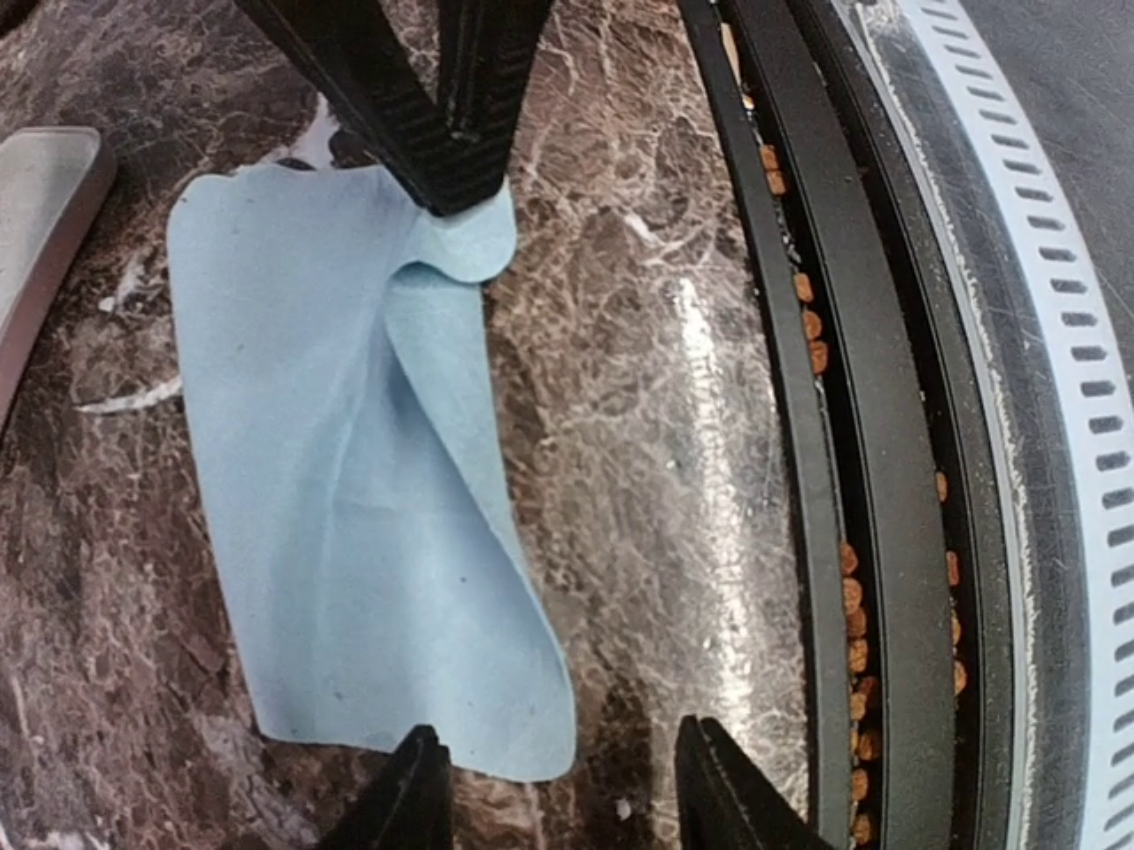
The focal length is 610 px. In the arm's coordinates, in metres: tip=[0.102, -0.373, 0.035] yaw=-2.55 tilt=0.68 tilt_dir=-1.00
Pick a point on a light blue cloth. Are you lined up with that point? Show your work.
Light blue cloth: pixel (387, 615)
Going straight down, the gripper lands at: (564, 720)
Gap right in the picture ≈ -0.037 m
Gap up in the picture ≈ 0.021 m
Picture right, in the arm's axes = (cos(yaw), sin(yaw)) = (cos(-2.55), sin(-2.55)) = (-0.830, -0.558)
Picture up, in the arm's axes = (-sin(yaw), cos(yaw)) = (0.558, -0.830)
Move = gap right × picture right + gap up × picture up = -0.037 × (-0.830, -0.558) + 0.021 × (0.558, -0.830) = (0.042, 0.003) m
Target = tip + move = (0.102, -0.373) + (0.042, 0.003) = (0.144, -0.370) m
Length of the move = √(0.042² + 0.003²) = 0.042 m
Lined up (within 0.02 m)? 0.042 ≥ 0.02, so no
